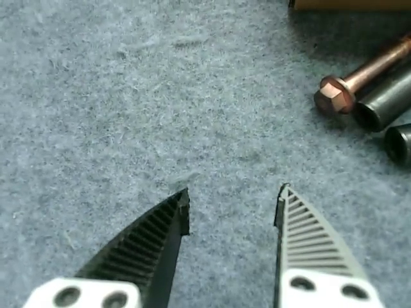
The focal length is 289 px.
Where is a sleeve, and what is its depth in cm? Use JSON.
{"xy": [388, 102], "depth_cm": 12.8}
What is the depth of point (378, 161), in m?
0.14
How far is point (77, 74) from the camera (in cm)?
17.2
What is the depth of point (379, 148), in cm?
14.0
